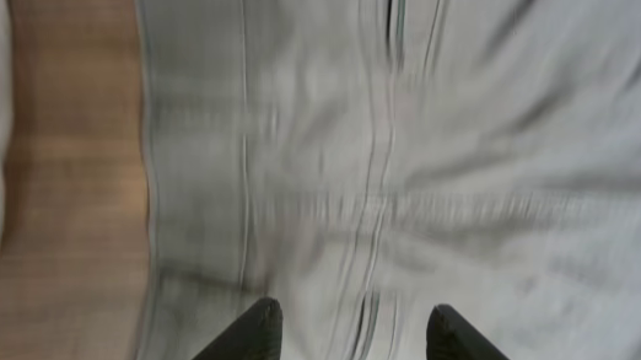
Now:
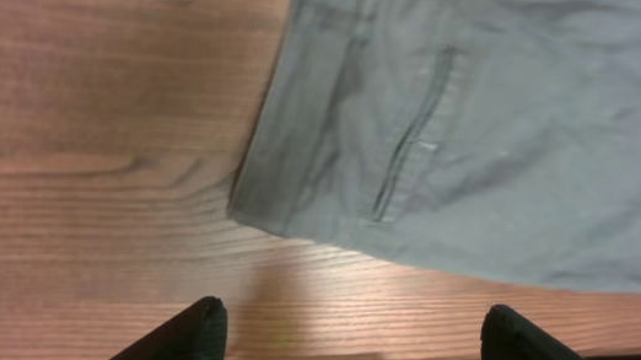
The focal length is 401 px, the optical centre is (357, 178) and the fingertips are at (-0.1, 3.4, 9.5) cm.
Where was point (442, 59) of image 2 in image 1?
[364, 307]
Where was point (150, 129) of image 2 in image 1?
out of view
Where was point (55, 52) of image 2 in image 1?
out of view
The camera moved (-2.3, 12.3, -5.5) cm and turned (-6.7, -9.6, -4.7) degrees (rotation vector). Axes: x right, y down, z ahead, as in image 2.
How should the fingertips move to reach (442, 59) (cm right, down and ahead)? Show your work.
In image 1: (364, 307)
Lens distortion: small
With the camera's turn undone = (364, 307) rotated by (6.7, 9.6, 4.7) degrees = (422, 261)
Disparity in y = 261 - 59 = 202 px
Pixels from centre = 261 - 178 = 83 px
Depth = (focal length × move down - pixels from centre × move ahead) / disparity = (401 × 12.3 - 83 × (-5.5)) / 202 = (4932.3 - (-456.5)) / 202 = 5388.8 / 202 = 26.7 cm
Right of the camera = (x - centre x) × depth / focal length = (442 - 357) × 26.7 / 401 = 5.7 cm
Down from the camera = (y - centre y) × depth / focal length = (59 - 178) × 26.7 / 401 = -7.9 cm
From the fingertips = (right, down, depth) - fingertips = (5.7, -7.9, 26.7) - (-0.1, 3.4, 9.5) = (5.8, -11.3, 17.2) cm
Would the fingertips close on that exact spot? no
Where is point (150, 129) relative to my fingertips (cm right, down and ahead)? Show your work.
In image 1: out of view, so can't triangulate
Estimated depth ≈ 25.7 cm
Right of the camera = (x - centre x) × depth / focal length = (150 - 357) × 25.7 / 401 = -13.3 cm
Down from the camera = (y - centre y) × depth / focal length = (129 - 178) × 25.7 / 401 = -3.1 cm
From the fingertips = (right, down, depth) - fingertips = (-13.3, -3.1, 25.7) - (-0.1, 3.4, 9.5) = (-13.2, -6.5, 16.2) cm
Would the fingertips close on that exact spot? no
